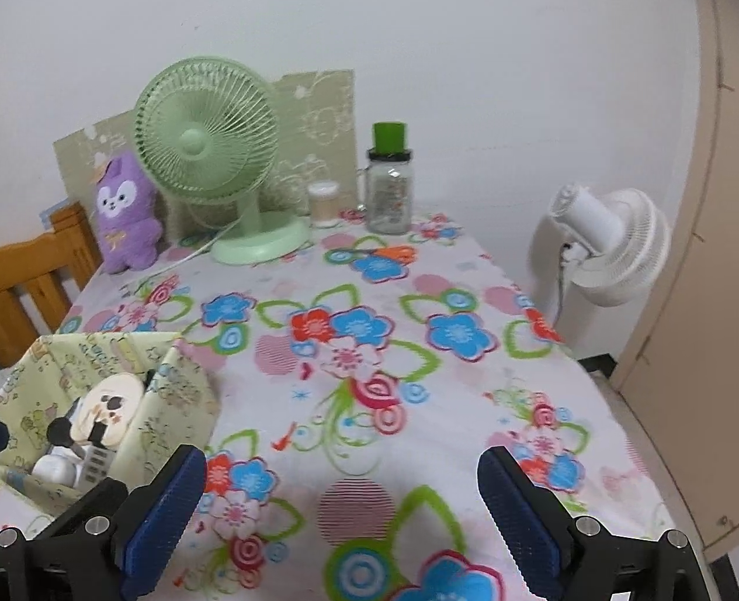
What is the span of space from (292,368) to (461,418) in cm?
17.2

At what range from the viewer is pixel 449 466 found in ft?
0.859

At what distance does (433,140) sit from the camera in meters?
0.663

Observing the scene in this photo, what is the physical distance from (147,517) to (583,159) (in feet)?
3.201

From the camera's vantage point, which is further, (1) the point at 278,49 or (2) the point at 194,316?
(1) the point at 278,49

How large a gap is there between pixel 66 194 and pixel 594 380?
180.7 cm

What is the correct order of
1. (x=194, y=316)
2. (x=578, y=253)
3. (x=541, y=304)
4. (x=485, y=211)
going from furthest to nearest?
(x=541, y=304), (x=485, y=211), (x=578, y=253), (x=194, y=316)

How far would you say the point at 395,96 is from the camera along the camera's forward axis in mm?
601

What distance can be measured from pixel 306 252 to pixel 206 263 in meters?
0.169

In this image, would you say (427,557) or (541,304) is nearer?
(427,557)

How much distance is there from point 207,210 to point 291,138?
0.212 meters

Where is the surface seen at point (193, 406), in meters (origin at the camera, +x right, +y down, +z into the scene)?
(-0.140, 0.081, 0.252)

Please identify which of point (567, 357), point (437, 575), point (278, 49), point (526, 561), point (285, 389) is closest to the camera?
point (526, 561)

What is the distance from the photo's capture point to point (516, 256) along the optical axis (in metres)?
0.859

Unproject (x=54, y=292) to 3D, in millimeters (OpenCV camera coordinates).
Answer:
(-705, -49, 586)

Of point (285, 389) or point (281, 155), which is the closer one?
point (285, 389)

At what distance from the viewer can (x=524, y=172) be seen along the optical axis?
2.405 ft

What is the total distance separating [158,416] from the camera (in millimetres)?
201

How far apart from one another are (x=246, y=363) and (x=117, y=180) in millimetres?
452

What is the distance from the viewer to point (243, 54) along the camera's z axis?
0.495 meters

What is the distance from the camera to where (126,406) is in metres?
0.231

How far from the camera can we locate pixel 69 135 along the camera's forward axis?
0.464 meters

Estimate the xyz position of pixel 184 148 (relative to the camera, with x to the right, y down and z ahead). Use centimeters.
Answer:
(-22.4, -20.0, 38.2)
